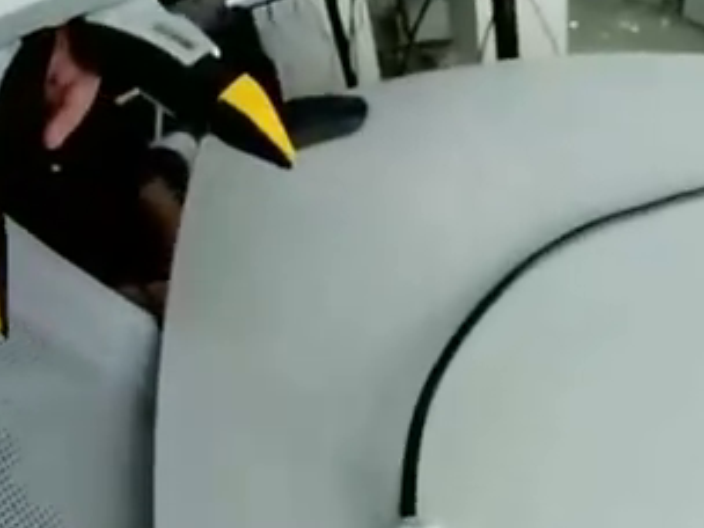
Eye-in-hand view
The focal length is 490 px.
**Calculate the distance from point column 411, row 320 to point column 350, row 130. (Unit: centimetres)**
22.7

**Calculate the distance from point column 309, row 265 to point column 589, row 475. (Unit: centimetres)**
20.0

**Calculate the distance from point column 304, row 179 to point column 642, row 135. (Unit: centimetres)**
27.7

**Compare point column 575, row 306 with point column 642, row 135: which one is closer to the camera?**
point column 575, row 306

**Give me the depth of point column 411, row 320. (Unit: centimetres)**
24.9

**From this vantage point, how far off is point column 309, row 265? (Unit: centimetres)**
30.2

